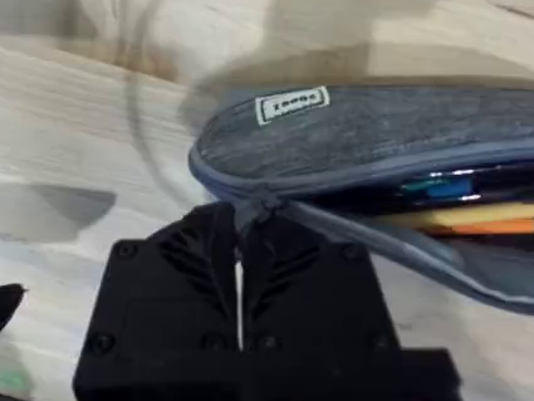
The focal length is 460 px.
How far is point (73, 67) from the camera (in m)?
0.281
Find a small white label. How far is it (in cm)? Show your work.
Pixel: (277, 106)
Edge pixels: (256, 112), (328, 94)
Apparent span = √((328 - 256)² + (112 - 94)²) = 74 px
Physical span ≈ 3.7 cm
Distance from the camera = focal length × physical span / apparent span = 460 × 3.7 / 74 = 23.0 cm
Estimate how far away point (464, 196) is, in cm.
24.9
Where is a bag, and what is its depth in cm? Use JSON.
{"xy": [297, 143], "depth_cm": 21.3}
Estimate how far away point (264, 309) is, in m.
0.143
